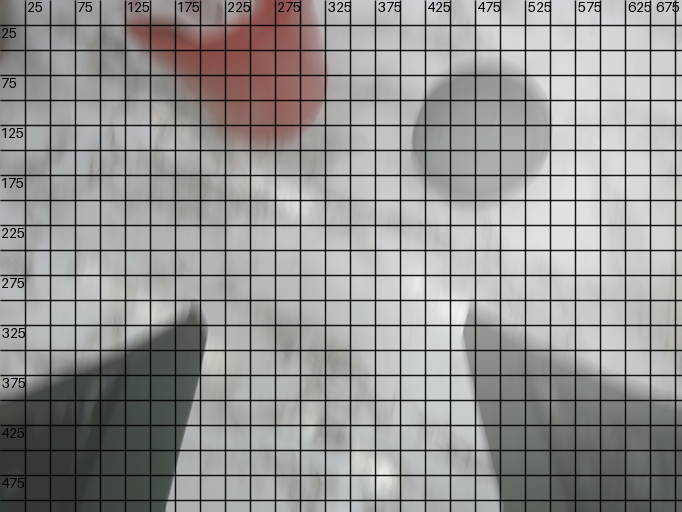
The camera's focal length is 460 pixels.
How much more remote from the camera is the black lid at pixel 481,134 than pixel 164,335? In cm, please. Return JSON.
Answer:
{"estimate_cm": 20.6}
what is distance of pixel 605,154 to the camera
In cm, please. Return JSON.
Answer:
{"estimate_cm": 35.5}
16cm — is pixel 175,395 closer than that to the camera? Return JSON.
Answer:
{"estimate": true}
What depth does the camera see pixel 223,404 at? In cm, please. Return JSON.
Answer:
{"estimate_cm": 35.8}
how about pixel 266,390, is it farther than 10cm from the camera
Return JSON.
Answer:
{"estimate": true}
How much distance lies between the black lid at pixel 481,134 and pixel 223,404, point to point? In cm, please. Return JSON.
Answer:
{"estimate_cm": 28.1}
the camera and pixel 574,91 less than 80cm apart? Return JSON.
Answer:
{"estimate": true}
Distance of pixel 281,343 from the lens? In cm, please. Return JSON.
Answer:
{"estimate_cm": 35.9}
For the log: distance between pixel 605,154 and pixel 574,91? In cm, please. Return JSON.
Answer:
{"estimate_cm": 5.5}
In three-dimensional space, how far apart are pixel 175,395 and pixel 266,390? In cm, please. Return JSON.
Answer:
{"estimate_cm": 24.1}
